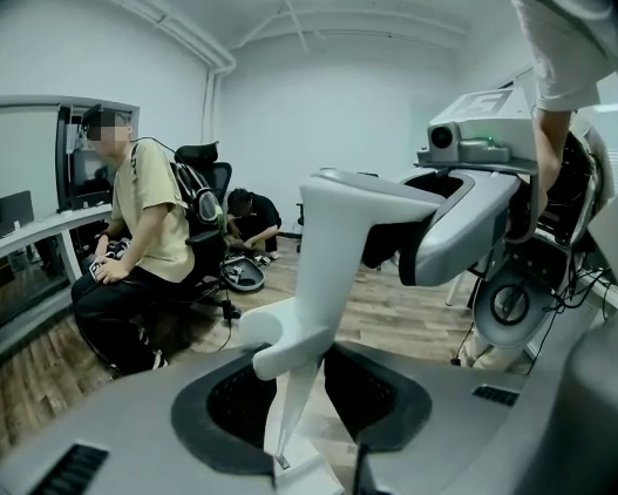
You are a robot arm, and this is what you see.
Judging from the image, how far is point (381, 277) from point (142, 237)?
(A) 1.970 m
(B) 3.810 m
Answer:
A
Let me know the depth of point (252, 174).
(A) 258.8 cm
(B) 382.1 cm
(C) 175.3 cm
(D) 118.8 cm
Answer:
A
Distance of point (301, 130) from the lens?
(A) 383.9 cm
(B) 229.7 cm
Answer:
B
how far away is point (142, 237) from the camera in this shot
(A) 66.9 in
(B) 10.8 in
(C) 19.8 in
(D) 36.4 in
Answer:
C
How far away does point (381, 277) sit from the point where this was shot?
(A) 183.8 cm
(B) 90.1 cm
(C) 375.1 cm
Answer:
A
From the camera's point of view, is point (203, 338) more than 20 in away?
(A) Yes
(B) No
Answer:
A
